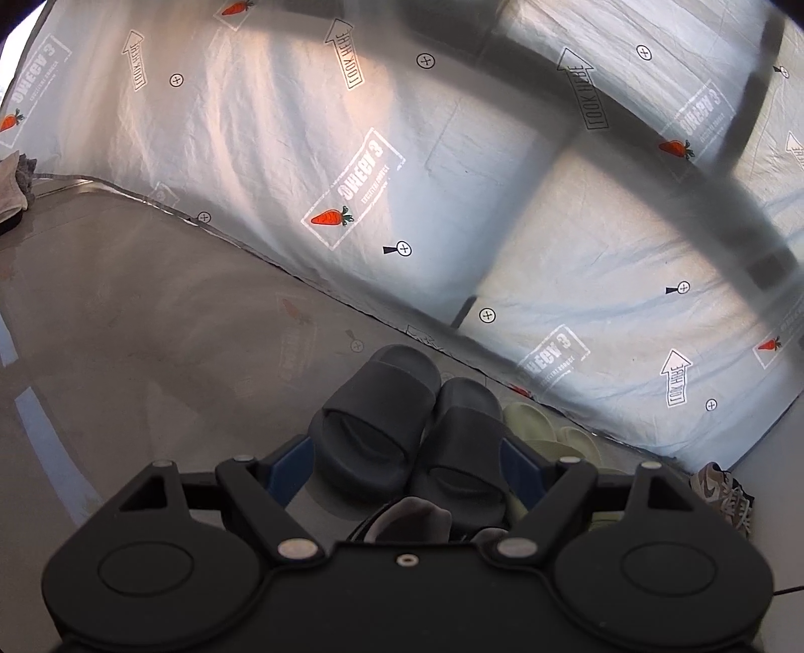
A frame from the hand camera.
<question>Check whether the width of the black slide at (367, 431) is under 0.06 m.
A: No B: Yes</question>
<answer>A</answer>
